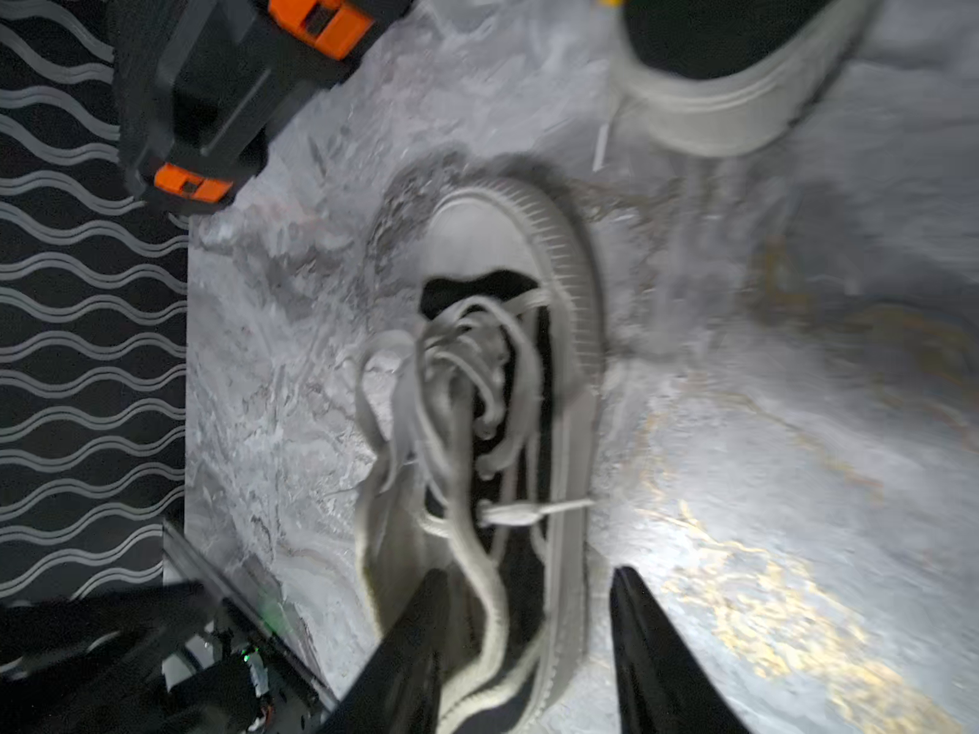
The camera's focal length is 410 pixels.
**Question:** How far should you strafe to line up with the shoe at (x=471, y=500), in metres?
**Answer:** 0.023 m left.

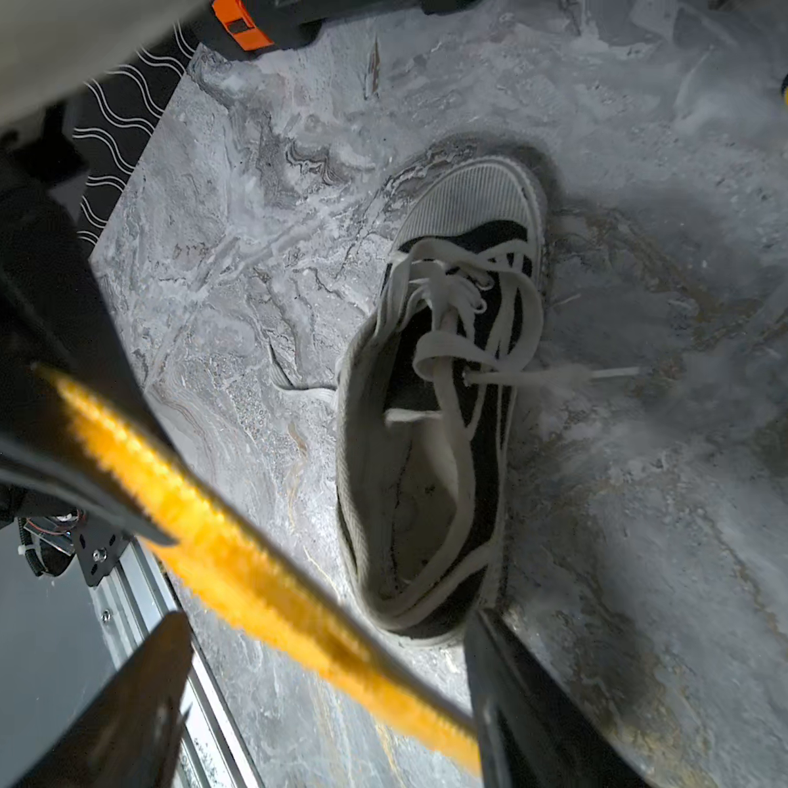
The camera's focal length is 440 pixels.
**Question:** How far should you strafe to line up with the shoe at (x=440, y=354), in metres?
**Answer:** 0.042 m right.

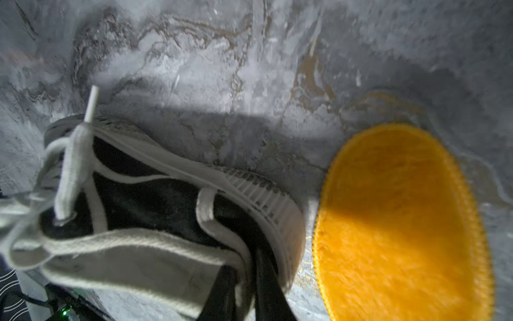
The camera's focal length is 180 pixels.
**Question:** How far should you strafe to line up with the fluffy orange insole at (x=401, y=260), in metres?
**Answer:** 0.087 m right.

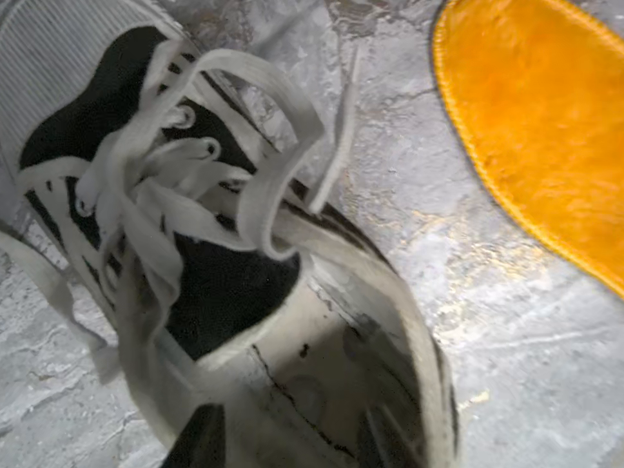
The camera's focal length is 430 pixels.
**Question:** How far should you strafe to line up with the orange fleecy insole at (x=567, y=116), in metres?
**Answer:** 0.121 m right.

